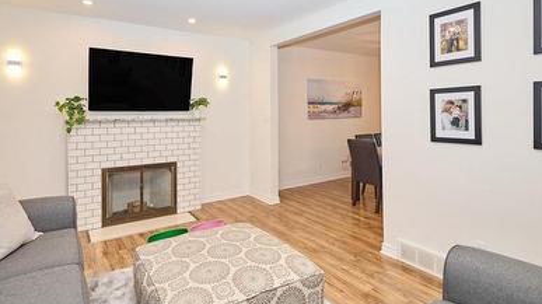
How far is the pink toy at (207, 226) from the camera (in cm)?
253.3
